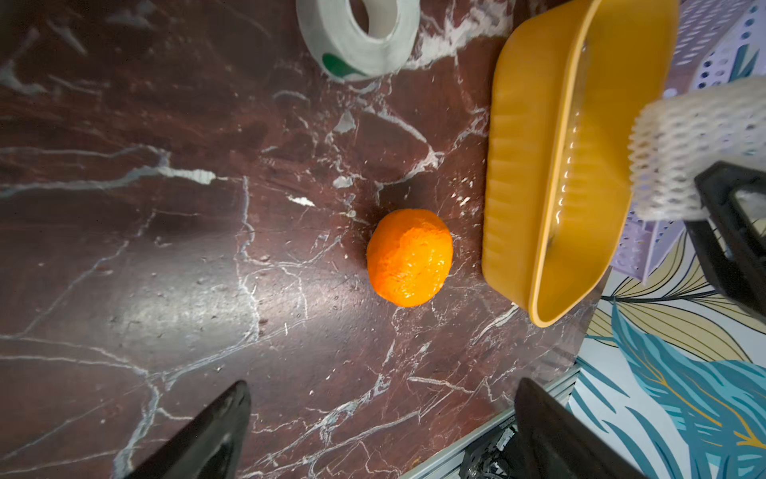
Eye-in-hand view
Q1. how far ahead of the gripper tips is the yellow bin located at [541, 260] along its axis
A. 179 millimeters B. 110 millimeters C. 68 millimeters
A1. B

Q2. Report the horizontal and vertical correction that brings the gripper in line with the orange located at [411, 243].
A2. 17 millimeters to the right / 14 millimeters up.

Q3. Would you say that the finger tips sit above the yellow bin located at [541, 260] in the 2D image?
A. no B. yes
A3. A

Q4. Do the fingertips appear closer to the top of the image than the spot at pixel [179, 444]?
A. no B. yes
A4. B

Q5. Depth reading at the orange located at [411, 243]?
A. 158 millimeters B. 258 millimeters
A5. A

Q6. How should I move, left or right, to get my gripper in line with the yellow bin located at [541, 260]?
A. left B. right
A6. B

